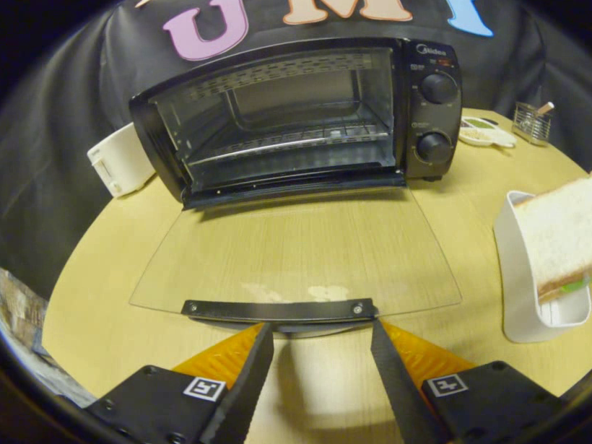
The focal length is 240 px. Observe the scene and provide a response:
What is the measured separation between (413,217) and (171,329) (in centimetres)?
27.2

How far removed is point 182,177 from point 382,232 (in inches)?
9.37

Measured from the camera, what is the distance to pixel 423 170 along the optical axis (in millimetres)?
227

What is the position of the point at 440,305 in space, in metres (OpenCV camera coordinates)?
(0.110, 0.073, 0.147)

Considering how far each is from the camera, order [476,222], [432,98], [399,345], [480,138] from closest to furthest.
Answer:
[399,345] → [432,98] → [476,222] → [480,138]

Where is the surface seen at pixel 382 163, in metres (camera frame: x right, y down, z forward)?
(0.093, -0.075, 0.241)

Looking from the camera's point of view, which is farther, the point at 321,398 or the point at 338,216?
the point at 338,216

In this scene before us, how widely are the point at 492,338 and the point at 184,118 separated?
1.334 feet

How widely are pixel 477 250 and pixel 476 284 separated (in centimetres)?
4.2

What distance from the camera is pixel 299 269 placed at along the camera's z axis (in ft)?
0.669

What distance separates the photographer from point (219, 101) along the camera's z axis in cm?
32.5

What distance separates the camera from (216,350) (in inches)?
3.92

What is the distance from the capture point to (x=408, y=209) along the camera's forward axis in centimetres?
23.1

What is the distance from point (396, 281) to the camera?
0.173 m

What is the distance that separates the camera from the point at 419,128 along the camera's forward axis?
191 mm

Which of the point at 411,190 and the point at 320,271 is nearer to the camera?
the point at 320,271

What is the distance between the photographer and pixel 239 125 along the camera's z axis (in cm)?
39.1

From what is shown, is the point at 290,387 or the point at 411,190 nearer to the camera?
the point at 290,387

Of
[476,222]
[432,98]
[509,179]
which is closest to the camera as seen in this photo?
[432,98]

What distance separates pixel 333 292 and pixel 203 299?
120mm

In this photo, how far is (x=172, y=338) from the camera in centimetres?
17.2

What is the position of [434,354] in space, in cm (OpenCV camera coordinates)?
(6.4, 7.2, 8.1)

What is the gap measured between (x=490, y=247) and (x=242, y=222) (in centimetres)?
26.8
